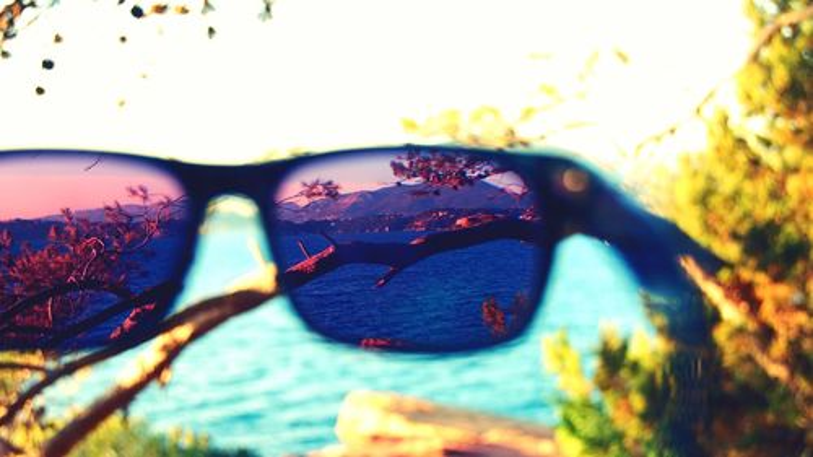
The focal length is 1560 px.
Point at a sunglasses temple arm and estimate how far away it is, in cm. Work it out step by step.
Position in the image: (656, 261)
Endpoints: (602, 192), (708, 342)
Apparent size = √((708 - 602)² + (342 - 192)²) = 184 px
True size ≈ 3.2 cm
Distance = focal length × true size / apparent size = 1560 × 3.2 / 184 = 27.1 cm
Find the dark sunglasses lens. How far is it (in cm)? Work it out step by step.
Position in the image: (410, 249)
Endpoints: (277, 233), (543, 262)
Apparent size = √((543 - 277)² + (262 - 233)²) = 268 px
True size ≈ 5.4 cm
Distance = focal length × true size / apparent size = 1560 × 5.4 / 268 = 31.4 cm
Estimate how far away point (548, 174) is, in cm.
28.3
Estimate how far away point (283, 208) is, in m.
0.31
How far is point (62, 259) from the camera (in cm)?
35.9
